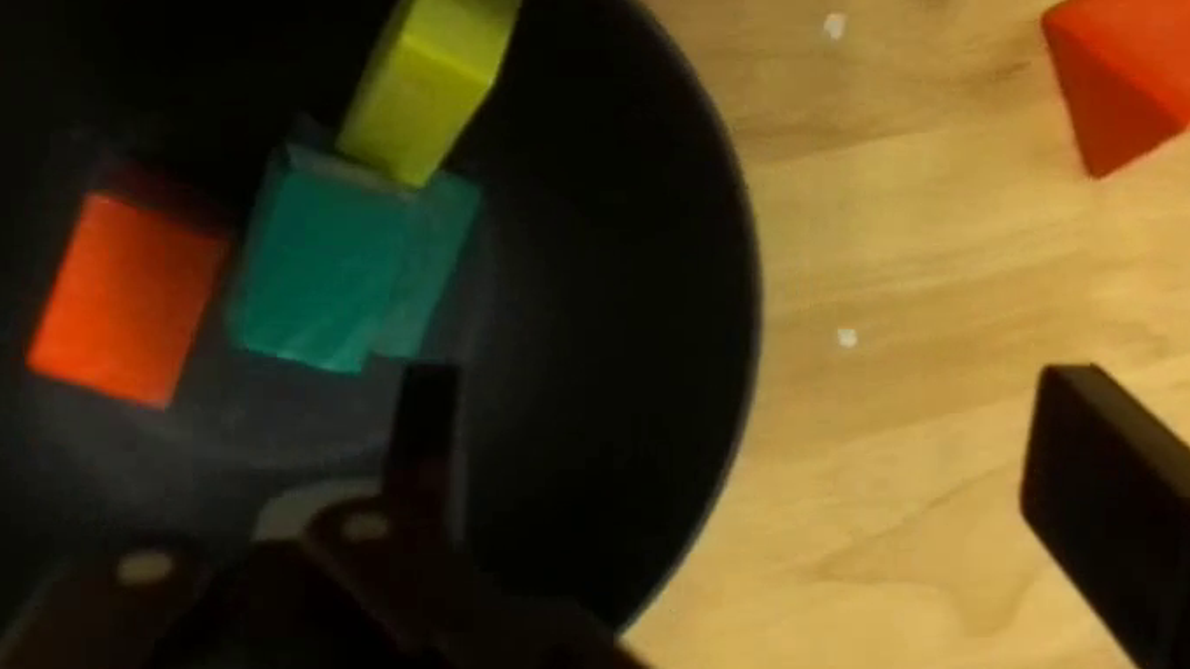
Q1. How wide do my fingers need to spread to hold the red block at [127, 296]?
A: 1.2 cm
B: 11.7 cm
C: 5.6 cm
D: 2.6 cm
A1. D

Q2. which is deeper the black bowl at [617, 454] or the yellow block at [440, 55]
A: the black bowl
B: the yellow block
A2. A

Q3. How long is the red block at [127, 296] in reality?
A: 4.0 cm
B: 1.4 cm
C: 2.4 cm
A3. A

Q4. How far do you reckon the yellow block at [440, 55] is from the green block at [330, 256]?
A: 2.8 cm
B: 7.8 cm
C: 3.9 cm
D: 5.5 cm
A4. C

